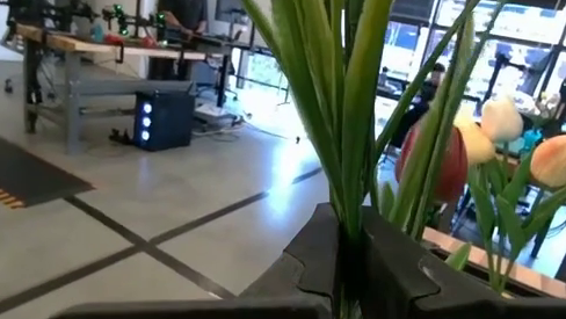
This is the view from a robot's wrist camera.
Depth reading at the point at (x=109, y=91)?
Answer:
approximately 3.05m
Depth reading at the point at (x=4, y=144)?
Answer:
approximately 2.87m
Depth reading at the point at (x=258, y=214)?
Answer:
approximately 2.58m
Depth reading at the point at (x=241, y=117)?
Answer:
approximately 4.52m
